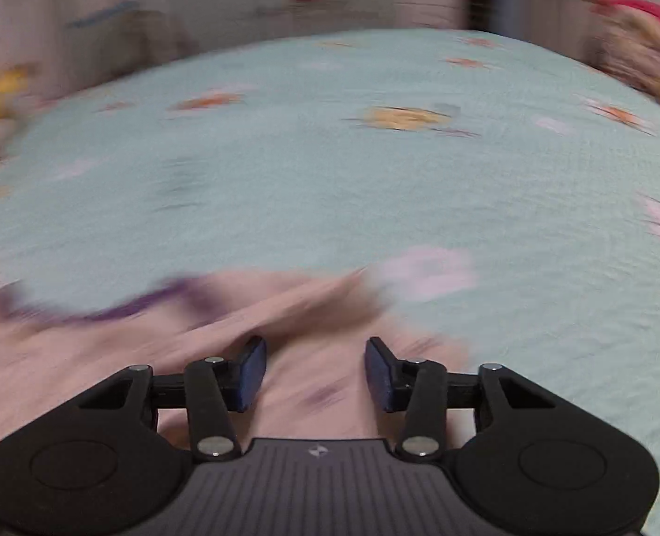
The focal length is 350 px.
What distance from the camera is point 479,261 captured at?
21.2 cm

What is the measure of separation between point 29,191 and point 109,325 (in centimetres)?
40.5

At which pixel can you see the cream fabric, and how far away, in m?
(85, 368), 0.155 m

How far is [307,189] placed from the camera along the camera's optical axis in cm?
28.4

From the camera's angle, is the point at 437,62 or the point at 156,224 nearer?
the point at 156,224

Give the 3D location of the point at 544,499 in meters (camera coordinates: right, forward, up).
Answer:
(0.038, 0.042, -0.040)

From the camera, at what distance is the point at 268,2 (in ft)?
4.86

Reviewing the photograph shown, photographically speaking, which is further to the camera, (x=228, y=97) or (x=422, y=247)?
(x=228, y=97)

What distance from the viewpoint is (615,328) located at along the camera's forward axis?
16.1 centimetres

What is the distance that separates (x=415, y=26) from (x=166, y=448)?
2231mm

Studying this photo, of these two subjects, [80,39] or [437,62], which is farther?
[80,39]

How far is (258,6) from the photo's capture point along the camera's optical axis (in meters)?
1.49

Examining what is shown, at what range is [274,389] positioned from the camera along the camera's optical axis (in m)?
0.13

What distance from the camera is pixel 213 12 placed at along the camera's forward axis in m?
1.47

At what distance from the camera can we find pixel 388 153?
0.32 m

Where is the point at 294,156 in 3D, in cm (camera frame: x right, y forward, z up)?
(-3.4, 33.0, 11.0)

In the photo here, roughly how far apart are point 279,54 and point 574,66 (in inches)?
34.70

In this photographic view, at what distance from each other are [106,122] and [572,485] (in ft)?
2.54
